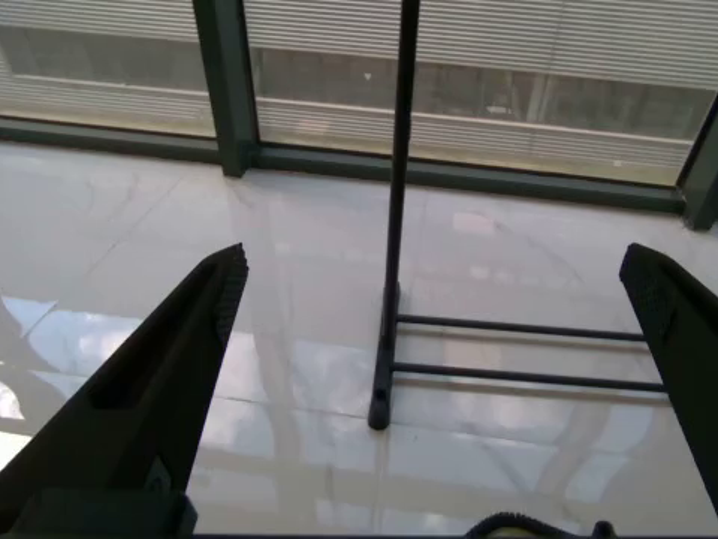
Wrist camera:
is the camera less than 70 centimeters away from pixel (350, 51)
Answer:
No.
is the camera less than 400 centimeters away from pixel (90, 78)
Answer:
Yes.
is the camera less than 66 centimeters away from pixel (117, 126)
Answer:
No.
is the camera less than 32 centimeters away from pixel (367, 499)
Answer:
No.
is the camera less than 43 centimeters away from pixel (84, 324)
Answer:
No.
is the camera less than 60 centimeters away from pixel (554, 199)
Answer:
No.
